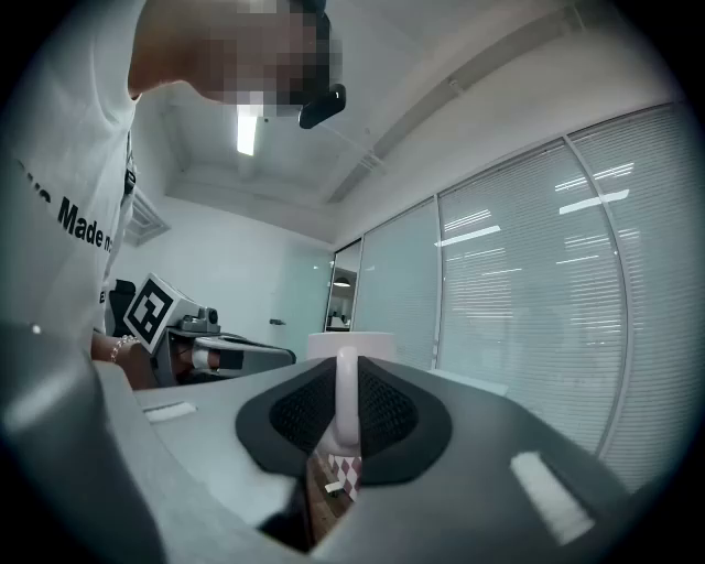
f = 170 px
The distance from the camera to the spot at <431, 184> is 1.30 meters.
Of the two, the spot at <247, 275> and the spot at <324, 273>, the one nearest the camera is the spot at <247, 275>.
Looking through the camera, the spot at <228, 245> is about 2.05 meters away.
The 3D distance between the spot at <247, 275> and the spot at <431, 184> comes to 2.52 meters.
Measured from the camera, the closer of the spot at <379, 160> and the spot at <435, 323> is the spot at <435, 323>.
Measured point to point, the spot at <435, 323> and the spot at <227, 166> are 3.55 meters apart.
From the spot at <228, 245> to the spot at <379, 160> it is 2.30 meters.
